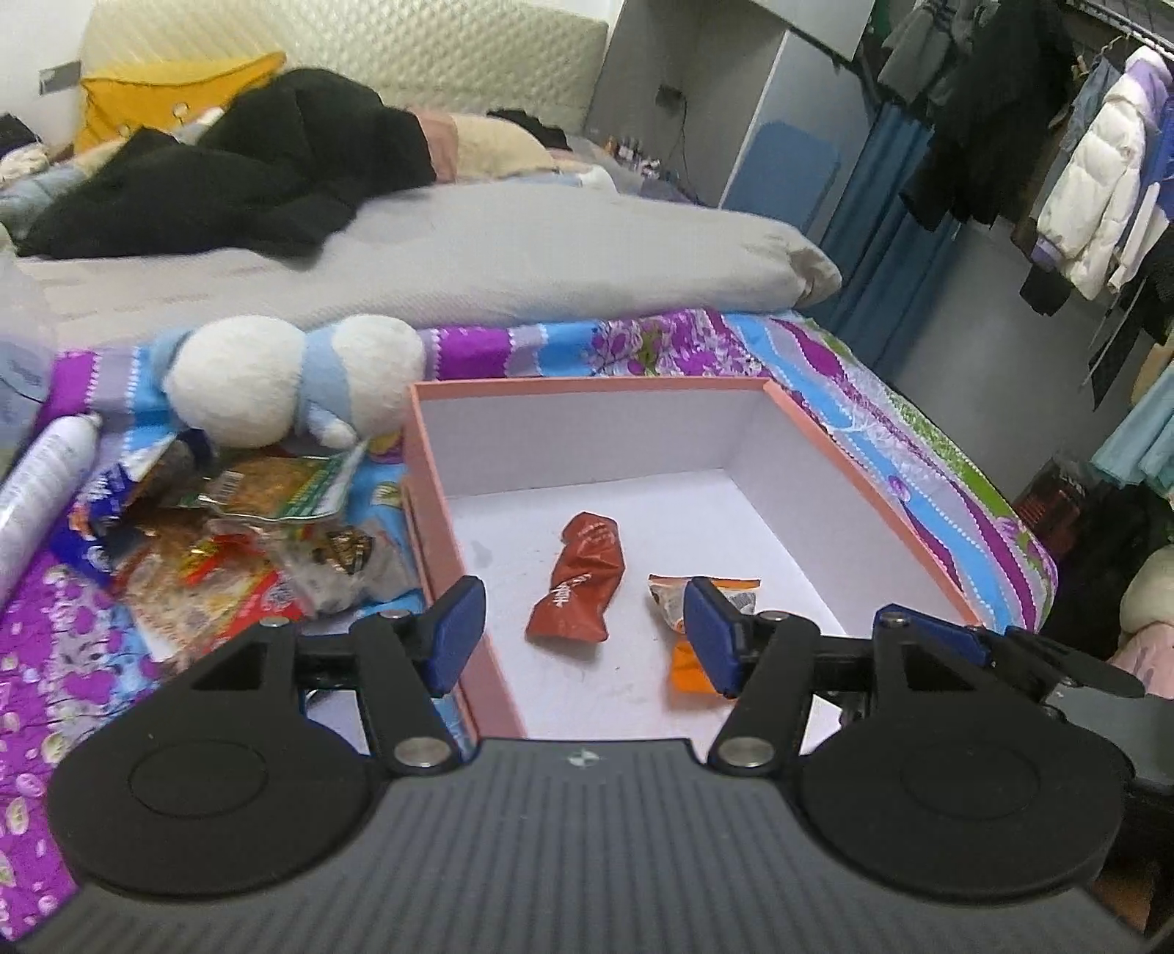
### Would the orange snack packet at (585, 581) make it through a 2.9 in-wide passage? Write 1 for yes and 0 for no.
1

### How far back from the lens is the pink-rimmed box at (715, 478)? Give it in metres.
0.553 m

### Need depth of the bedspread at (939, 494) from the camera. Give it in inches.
25.5 in

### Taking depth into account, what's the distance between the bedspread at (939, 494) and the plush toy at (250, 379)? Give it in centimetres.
80.3 cm

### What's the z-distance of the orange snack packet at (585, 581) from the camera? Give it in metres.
0.390 m

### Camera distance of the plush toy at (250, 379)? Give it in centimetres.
35.3 cm

